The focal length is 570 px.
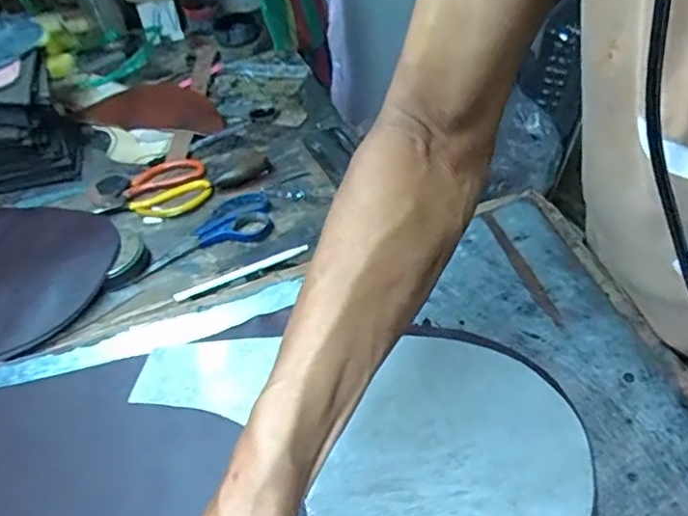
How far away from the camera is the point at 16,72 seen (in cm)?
72.0

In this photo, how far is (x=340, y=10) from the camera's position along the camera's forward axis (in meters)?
1.841

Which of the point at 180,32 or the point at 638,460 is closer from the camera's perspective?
the point at 638,460

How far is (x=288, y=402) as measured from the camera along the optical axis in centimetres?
28.2

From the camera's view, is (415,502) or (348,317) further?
(415,502)

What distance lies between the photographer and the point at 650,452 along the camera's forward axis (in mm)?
385

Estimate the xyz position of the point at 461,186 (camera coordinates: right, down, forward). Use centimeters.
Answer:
(7.1, -4.2, 34.8)

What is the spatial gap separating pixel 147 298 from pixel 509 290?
356 millimetres

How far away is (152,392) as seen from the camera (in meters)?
0.464

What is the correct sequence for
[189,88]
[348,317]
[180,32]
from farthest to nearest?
[180,32], [189,88], [348,317]

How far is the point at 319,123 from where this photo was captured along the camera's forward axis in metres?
0.802

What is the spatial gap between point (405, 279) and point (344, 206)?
54 mm

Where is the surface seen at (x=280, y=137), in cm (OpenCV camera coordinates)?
(-8.4, -15.8, 76.8)

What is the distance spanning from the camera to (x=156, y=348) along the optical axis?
0.492 m

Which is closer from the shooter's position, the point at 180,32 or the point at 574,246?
the point at 574,246

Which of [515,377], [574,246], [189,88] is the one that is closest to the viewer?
[515,377]

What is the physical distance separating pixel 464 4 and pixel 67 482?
1.389 feet

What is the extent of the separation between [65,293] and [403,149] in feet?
1.320

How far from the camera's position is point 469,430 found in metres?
0.408

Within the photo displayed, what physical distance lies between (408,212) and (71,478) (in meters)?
0.332

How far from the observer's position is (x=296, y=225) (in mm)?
635

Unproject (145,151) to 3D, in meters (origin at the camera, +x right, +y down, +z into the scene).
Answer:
(-0.278, -0.147, 0.807)

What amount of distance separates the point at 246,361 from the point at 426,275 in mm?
203
